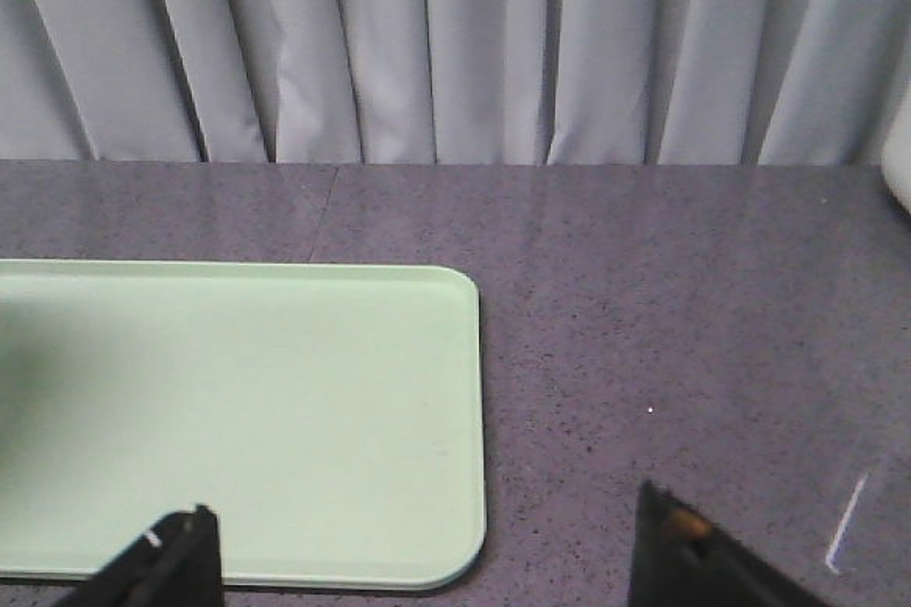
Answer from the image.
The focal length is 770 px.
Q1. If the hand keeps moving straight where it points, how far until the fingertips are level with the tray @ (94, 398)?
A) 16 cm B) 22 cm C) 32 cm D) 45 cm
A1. C)

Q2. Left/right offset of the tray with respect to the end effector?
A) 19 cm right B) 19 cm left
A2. B)

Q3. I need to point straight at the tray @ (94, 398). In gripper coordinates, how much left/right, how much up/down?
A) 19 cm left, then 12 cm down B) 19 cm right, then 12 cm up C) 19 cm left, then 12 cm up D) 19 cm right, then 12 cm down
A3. A)

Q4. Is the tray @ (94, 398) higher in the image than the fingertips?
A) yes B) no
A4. A)

